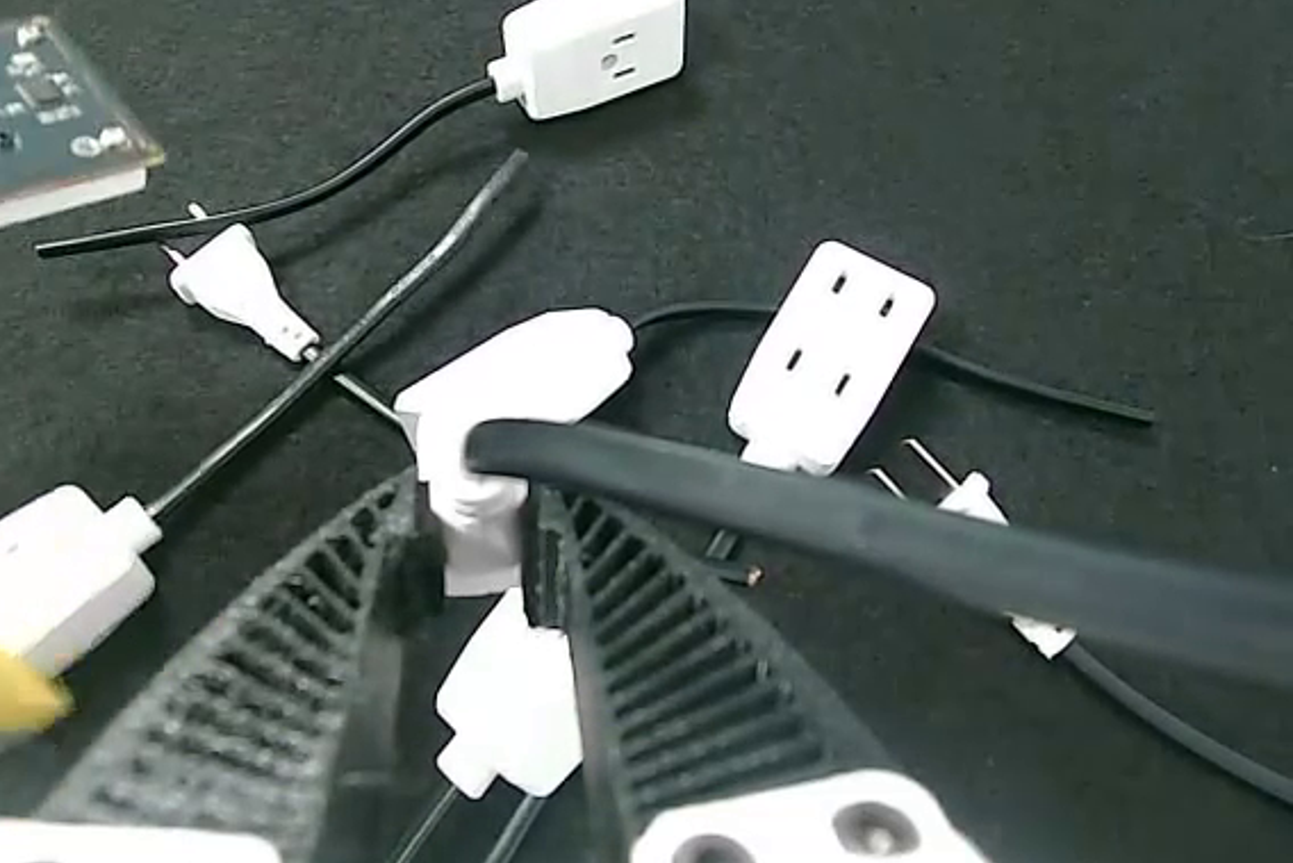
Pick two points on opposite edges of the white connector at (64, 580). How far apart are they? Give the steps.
Real size ≈ 3.3 cm
Edge pixels: (11, 514), (106, 633)
Apparent size = √((106 − 11)² + (633 − 514)²) = 152 px
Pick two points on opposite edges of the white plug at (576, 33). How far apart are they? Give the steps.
Real size ≈ 5.2 cm
Edge pixels: (511, 12), (681, 69)
Apparent size = √((681 − 511)² + (69 − 12)²) = 179 px
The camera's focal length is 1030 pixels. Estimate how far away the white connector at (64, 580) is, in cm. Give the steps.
Depth = focal length × real size ÷ apparent size = 1030 × 3.3 ÷ 152 = 22.4 cm
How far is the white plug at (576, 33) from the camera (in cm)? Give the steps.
Depth = focal length × real size ÷ apparent size = 1030 × 5.2 ÷ 179 = 29.9 cm
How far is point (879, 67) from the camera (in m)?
0.300
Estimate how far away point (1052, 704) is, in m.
0.214
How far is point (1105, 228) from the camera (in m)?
0.269
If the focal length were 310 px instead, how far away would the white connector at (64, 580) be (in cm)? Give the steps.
Depth = focal length × real size ÷ apparent size = 310 × 3.3 ÷ 152 = 6.7 cm
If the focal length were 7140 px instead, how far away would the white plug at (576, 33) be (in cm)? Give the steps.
Depth = focal length × real size ÷ apparent size = 7140 × 5.2 ÷ 179 = 207.4 cm
